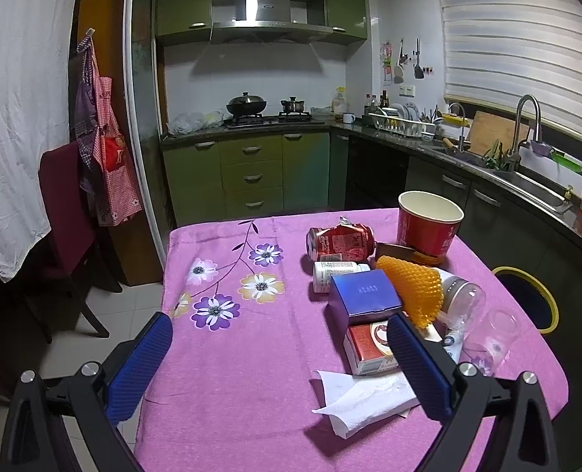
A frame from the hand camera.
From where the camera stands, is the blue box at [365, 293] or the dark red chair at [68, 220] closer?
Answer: The blue box is in front.
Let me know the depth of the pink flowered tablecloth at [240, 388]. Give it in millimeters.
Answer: Its depth is about 251 mm.
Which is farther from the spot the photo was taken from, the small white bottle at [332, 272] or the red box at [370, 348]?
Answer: The small white bottle.
